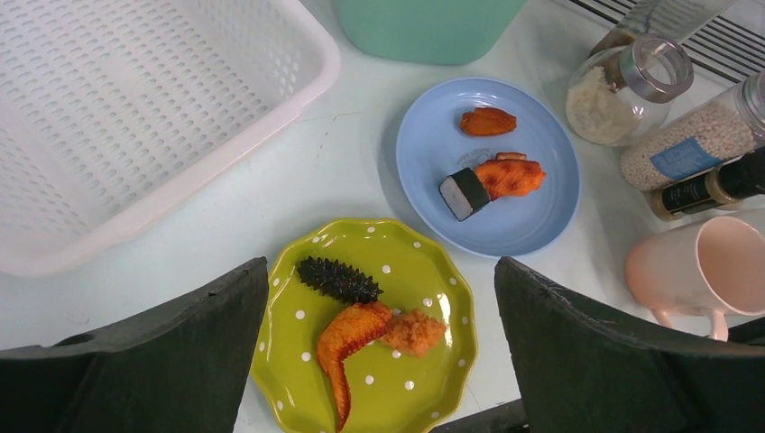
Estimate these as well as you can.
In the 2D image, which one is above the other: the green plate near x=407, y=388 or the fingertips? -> the fingertips
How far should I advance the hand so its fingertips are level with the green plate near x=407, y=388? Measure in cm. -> 2.0 centimeters
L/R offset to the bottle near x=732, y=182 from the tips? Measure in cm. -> right by 33.0 centimeters
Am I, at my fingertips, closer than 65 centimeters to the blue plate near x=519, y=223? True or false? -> true
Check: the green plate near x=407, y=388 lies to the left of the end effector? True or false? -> false
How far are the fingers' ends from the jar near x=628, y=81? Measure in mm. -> 355 millimeters
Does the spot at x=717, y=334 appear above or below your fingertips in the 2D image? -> below
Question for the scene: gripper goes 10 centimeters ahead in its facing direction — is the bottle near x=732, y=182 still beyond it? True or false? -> true
